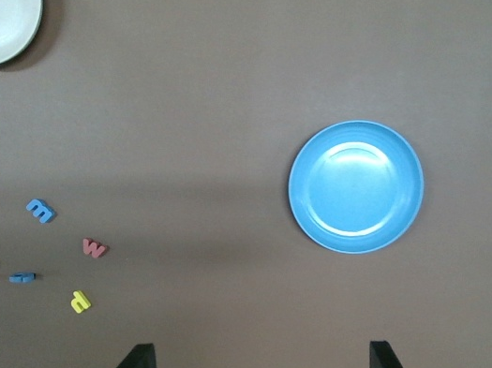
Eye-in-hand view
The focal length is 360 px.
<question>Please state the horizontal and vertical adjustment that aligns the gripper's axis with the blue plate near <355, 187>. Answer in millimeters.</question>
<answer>right 118 mm, then up 55 mm</answer>
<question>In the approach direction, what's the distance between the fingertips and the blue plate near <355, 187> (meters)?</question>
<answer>roughly 0.40 m</answer>
